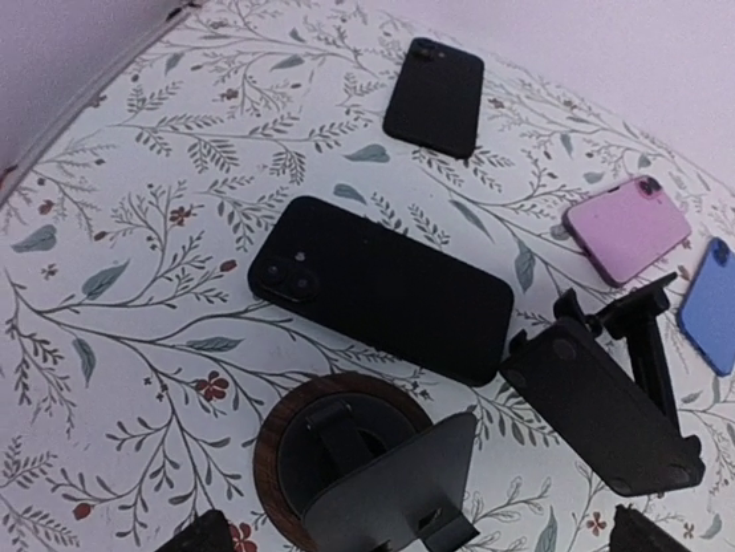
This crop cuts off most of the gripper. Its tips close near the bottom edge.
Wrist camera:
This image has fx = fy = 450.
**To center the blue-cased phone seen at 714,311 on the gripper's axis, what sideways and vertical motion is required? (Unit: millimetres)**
right: 249, down: 54

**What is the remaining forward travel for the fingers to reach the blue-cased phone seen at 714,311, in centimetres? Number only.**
23.8

